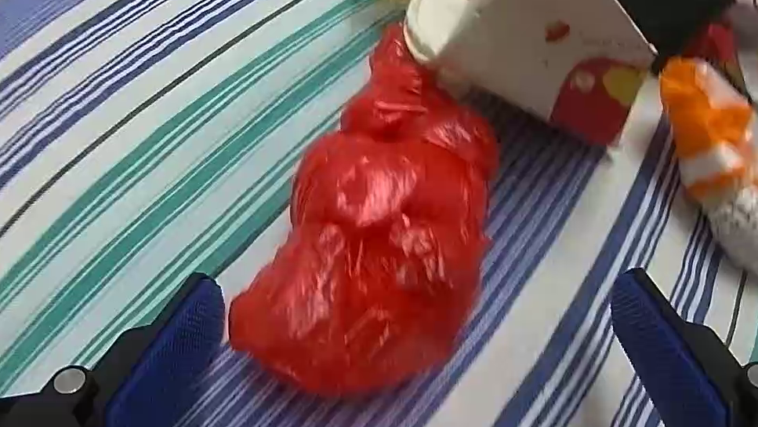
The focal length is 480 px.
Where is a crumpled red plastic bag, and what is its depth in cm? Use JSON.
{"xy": [381, 243], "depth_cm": 9.9}
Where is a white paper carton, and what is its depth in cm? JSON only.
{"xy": [545, 38], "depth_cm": 12.2}
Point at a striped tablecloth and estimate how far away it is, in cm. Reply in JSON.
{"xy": [28, 93], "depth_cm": 13.5}
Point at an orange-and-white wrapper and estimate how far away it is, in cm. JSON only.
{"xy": [741, 172], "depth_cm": 13.7}
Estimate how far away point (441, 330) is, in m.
0.101
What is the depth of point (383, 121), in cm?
11.9
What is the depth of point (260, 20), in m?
0.175
